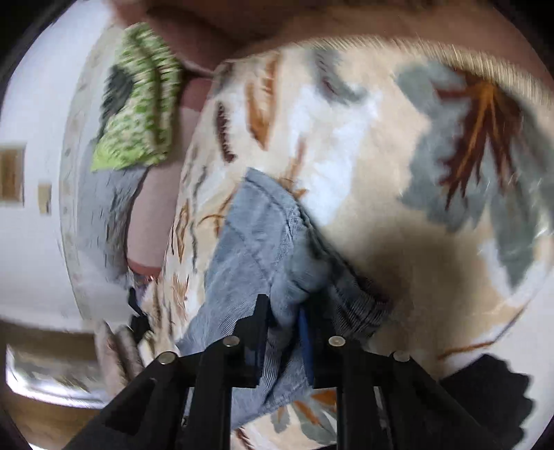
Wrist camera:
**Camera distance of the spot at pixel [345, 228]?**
13.4 centimeters

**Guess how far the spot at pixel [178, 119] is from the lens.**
46.9 centimeters

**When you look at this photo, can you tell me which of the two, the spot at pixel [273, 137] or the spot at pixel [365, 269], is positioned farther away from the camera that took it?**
the spot at pixel [273, 137]

